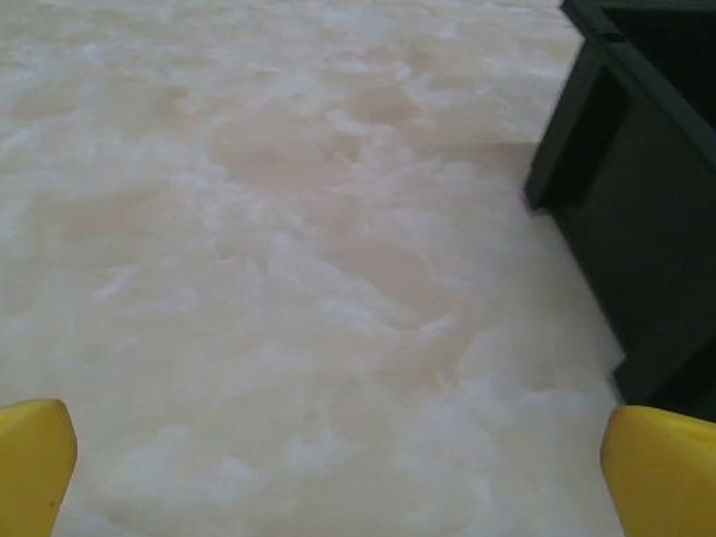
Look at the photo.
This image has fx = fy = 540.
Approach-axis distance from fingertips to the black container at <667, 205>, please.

3.0 in.

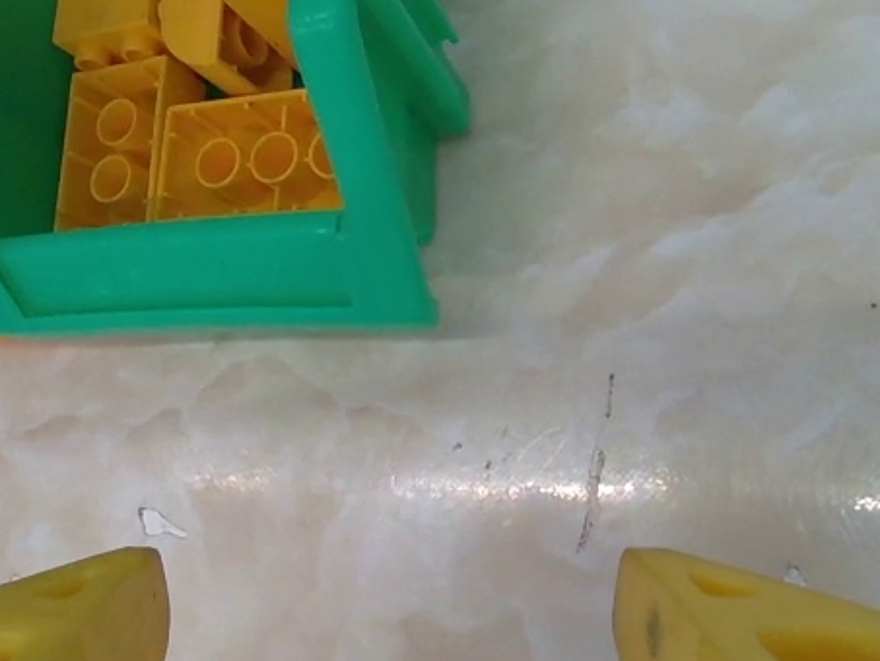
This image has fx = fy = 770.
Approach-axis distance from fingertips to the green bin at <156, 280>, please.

3.5 in.

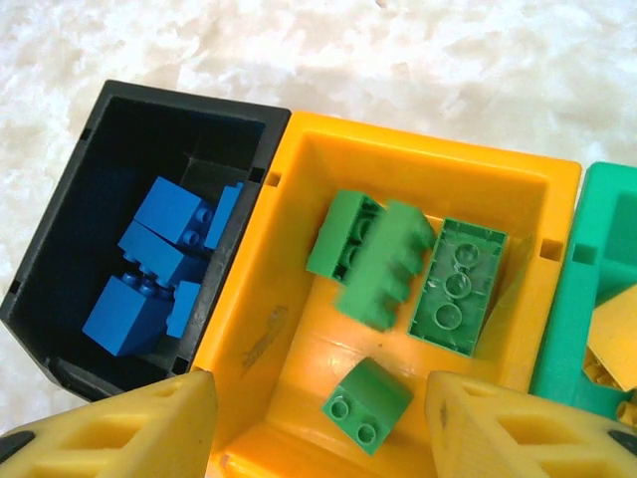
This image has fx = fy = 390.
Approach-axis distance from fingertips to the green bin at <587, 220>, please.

2.2 in.

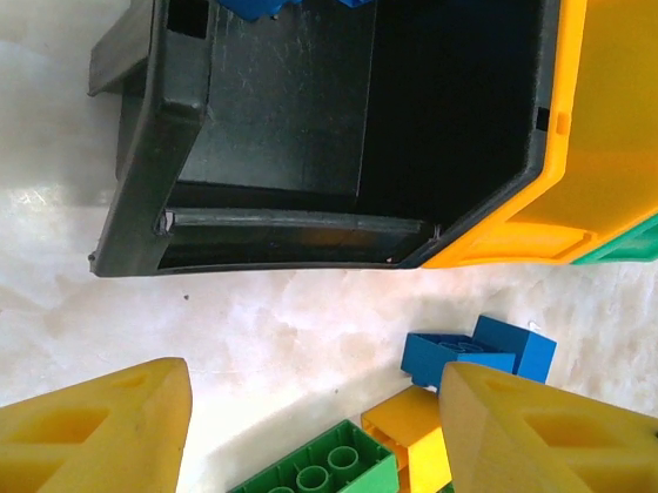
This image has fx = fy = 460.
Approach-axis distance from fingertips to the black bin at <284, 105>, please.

4.3 in.

